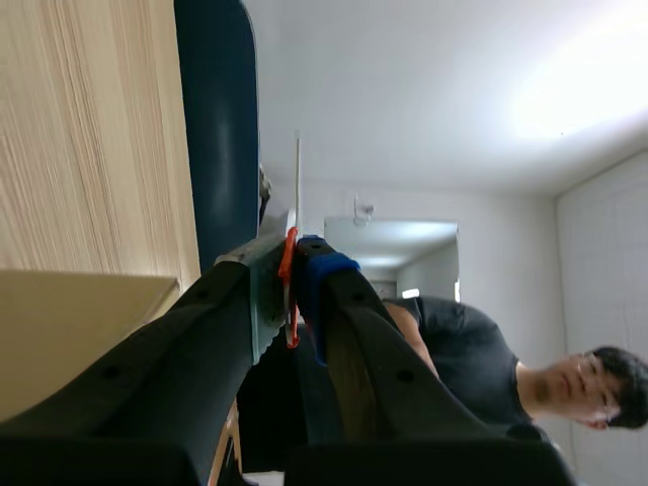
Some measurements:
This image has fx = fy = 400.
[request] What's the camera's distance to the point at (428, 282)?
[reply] 301.7 cm.
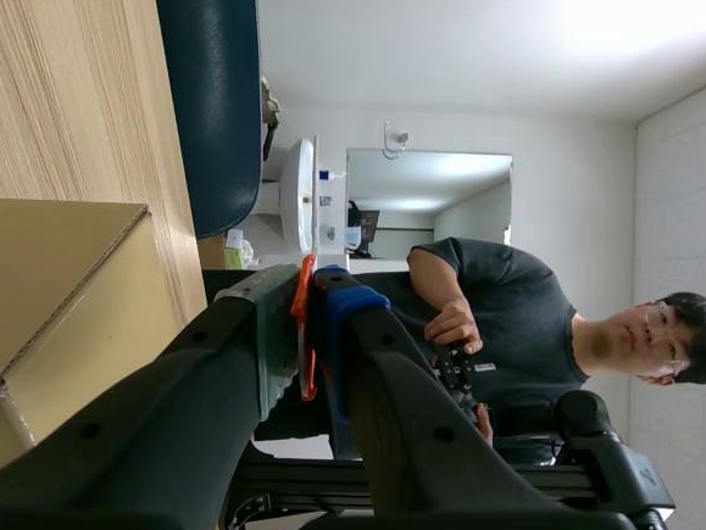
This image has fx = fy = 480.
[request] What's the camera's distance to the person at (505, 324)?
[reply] 105.7 cm.
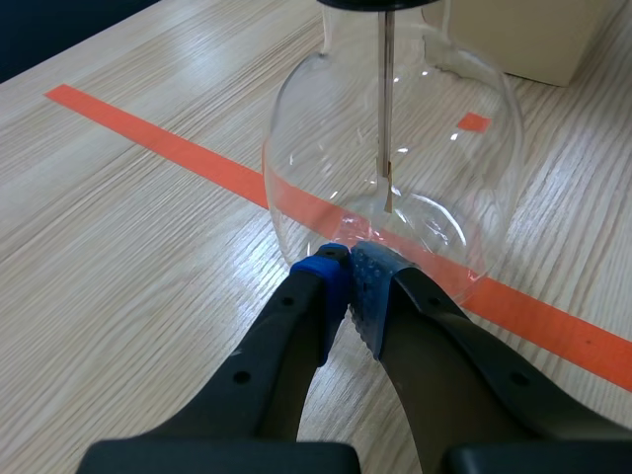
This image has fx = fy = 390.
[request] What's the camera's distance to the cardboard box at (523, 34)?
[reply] 24.2 cm.
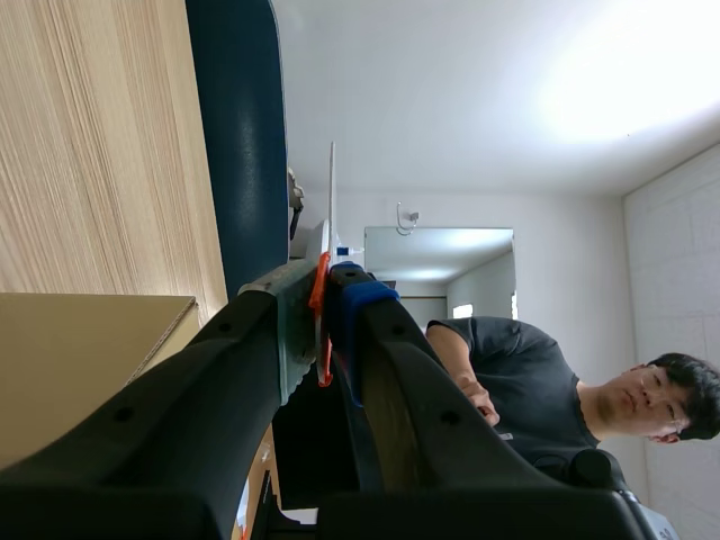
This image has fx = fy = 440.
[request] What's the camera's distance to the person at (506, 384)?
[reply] 110.1 cm.
